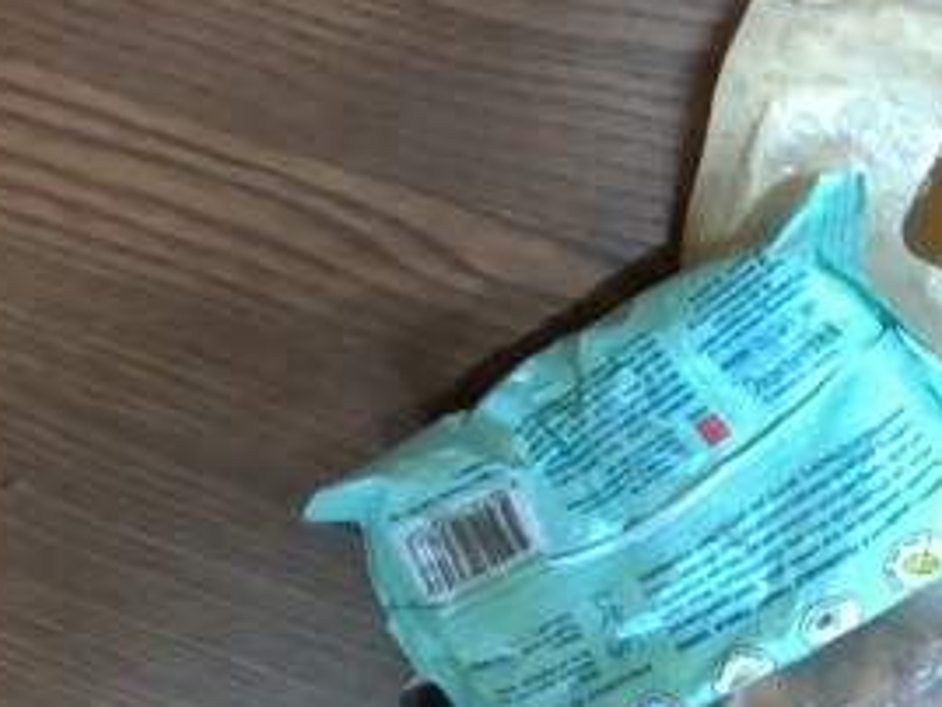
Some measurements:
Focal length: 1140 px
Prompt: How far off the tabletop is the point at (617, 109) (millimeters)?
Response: 0 millimetres

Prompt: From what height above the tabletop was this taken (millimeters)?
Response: 258 millimetres

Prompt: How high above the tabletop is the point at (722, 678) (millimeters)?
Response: 51 millimetres

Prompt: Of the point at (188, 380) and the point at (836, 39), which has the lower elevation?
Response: the point at (188, 380)

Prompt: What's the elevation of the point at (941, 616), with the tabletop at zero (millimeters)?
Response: 40 millimetres

